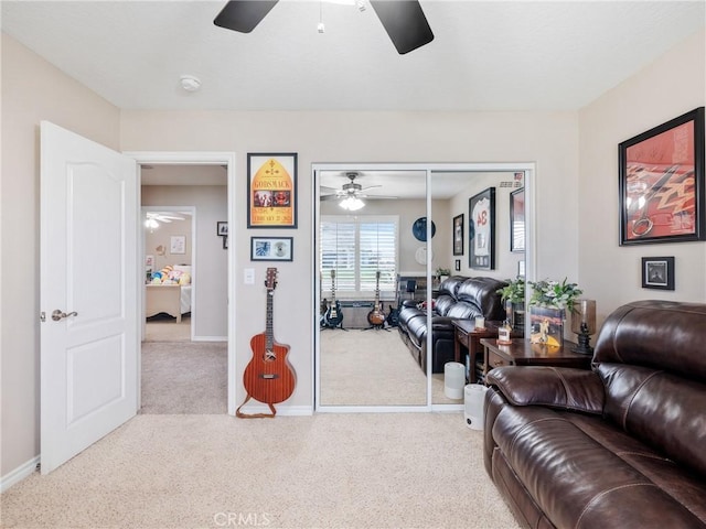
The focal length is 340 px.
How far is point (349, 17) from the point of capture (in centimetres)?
169

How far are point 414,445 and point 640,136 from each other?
8.06 feet

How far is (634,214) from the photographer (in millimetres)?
2188

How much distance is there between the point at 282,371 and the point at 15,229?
6.11 feet

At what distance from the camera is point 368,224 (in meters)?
3.12

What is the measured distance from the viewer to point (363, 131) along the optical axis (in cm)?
278

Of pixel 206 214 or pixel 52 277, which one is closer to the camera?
pixel 52 277

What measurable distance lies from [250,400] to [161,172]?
3.35 meters

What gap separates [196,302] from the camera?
5.18m

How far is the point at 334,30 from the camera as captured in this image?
5.87 ft

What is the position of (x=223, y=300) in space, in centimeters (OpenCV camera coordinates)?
(-196, 54, 517)

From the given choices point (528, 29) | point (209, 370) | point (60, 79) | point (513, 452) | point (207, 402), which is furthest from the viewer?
point (209, 370)

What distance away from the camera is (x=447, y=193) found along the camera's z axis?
2912 mm

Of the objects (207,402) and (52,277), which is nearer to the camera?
(52,277)

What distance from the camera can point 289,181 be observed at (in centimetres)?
275

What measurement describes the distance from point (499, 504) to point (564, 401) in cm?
62

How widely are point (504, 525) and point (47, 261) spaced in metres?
2.81

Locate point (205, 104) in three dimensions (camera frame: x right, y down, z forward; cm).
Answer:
(-114, -124, 264)

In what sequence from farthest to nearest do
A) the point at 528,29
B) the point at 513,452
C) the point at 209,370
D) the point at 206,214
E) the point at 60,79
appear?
the point at 206,214
the point at 209,370
the point at 60,79
the point at 528,29
the point at 513,452

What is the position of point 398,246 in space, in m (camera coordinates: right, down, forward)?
(0.41, -0.16, 3.08)

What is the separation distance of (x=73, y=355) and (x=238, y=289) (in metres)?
1.10

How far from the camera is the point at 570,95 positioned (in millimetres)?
2494

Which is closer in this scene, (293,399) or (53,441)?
(53,441)
